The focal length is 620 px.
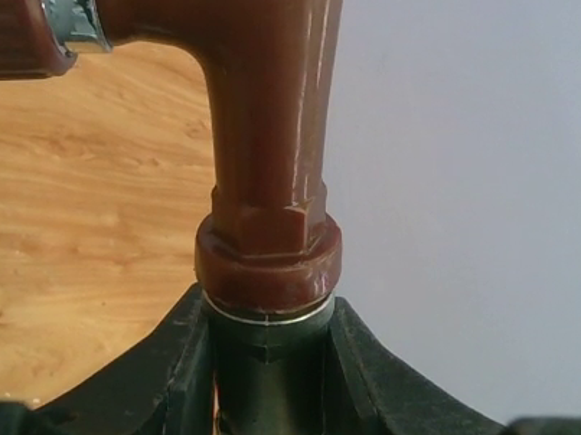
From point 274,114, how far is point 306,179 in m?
0.01

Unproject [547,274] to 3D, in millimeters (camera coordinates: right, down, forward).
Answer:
(343, 76, 839)

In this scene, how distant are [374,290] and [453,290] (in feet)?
0.39

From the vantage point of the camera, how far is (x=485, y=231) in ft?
2.88

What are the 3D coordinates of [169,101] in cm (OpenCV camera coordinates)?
(-15.2, -14.5, 77.9)

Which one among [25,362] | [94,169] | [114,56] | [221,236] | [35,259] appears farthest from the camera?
[114,56]

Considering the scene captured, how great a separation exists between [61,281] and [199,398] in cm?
47.4

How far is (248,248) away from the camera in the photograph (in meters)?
0.10

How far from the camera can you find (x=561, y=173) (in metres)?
0.84

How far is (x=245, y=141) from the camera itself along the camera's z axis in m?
0.10

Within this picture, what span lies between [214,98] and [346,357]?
4.6cm

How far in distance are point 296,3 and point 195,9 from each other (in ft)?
0.04

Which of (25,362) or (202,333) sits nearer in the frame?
(202,333)

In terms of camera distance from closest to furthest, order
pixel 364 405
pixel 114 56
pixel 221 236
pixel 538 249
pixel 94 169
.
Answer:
pixel 364 405 < pixel 221 236 < pixel 94 169 < pixel 114 56 < pixel 538 249

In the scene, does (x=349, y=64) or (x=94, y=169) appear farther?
(x=349, y=64)

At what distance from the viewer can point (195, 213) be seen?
75.4cm

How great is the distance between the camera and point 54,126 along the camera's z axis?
1.911 ft

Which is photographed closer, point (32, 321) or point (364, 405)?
point (364, 405)

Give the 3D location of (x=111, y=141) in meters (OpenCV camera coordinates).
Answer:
(-0.189, -0.080, 0.653)

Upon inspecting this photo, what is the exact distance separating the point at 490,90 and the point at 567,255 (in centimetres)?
25.3

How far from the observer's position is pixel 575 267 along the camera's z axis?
2.702 feet

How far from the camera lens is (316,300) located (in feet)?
0.35

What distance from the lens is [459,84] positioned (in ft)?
2.98
